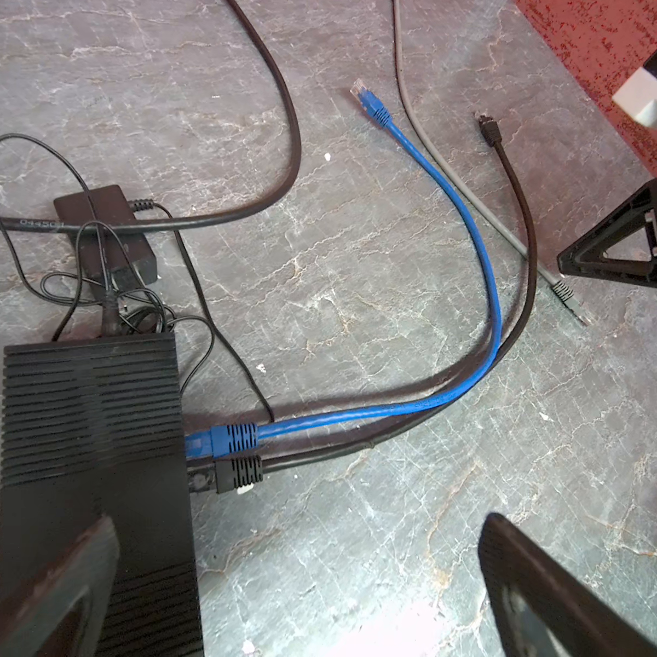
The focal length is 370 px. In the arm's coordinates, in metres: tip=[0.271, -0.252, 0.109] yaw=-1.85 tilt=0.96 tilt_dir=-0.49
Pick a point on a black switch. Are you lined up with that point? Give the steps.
Black switch: at (93, 455)
Where the gripper would land if lowered straight down: (234, 533)
Offset right in the image ≈ -0.063 m
Offset up in the image ≈ 0.027 m
Image right, in the arm's axes = (cos(yaw), sin(yaw)) = (cos(-1.85), sin(-1.85)) = (-0.276, -0.961)
Image up, in the arm's axes = (-sin(yaw), cos(yaw)) = (0.961, -0.276)
Move = offset right * image right + offset up * image up = -0.063 * (-0.276, -0.961) + 0.027 * (0.961, -0.276) = (0.043, 0.053) m
Target = tip + move = (0.271, -0.252) + (0.043, 0.053) = (0.314, -0.199) m
Distance to move = sqrt(0.043^2 + 0.053^2) = 0.068 m
Lined up (within 0.02 m)? 0.068 >= 0.02, so no
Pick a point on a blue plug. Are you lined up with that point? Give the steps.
Blue plug: at (225, 441)
Where the gripper would land if lowered straight down: (234, 533)
Offset right in the image ≈ -0.010 m
Offset up in the image ≈ 0.037 m
Image right, in the arm's axes = (cos(yaw), sin(yaw)) = (cos(-1.85), sin(-1.85)) = (-0.276, -0.961)
Image up, in the arm's axes = (-sin(yaw), cos(yaw)) = (0.961, -0.276)
Move = offset right * image right + offset up * image up = -0.010 * (-0.276, -0.961) + 0.037 * (0.961, -0.276) = (0.038, -0.001) m
Target = tip + move = (0.271, -0.252) + (0.038, -0.001) = (0.309, -0.253) m
Distance to move = sqrt(0.038^2 + (-0.001)^2) = 0.038 m
Lined up (within 0.02 m)? 0.038 >= 0.02, so no
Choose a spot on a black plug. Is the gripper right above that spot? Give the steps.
Black plug: at (238, 475)
Where the gripper would land if lowered straight down: (234, 533)
Offset right in the image ≈ -0.003 m
Offset up in the image ≈ 0.023 m
Image right, in the arm's axes = (cos(yaw), sin(yaw)) = (cos(-1.85), sin(-1.85)) = (-0.276, -0.961)
Image up, in the arm's axes = (-sin(yaw), cos(yaw)) = (0.961, -0.276)
Move = offset right * image right + offset up * image up = -0.003 * (-0.276, -0.961) + 0.023 * (0.961, -0.276) = (0.023, -0.003) m
Target = tip + move = (0.271, -0.252) + (0.023, -0.003) = (0.294, -0.255) m
Distance to move = sqrt(0.023^2 + (-0.003)^2) = 0.023 m
Lined up (within 0.02 m)? 0.023 >= 0.02, so no
